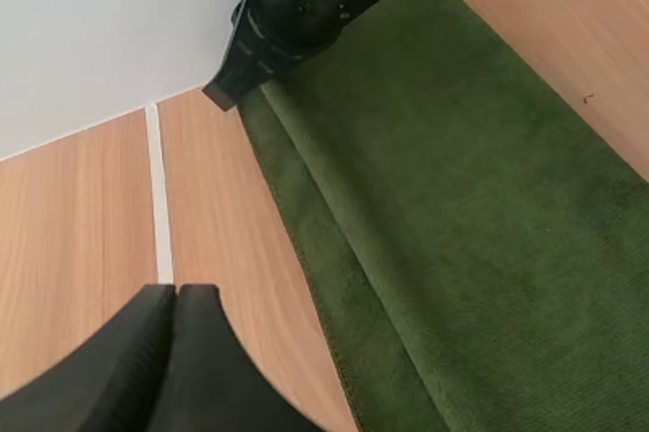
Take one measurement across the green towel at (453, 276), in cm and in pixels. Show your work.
Real span ≈ 21.6 cm
Edge pixels: (335, 361), (618, 159)
Span in the image = sqrt((618 - 335)^2 + (361 - 159)^2) = 348 px
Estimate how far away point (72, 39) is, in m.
0.503
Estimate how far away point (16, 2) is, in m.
0.466
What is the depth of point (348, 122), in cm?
47.5
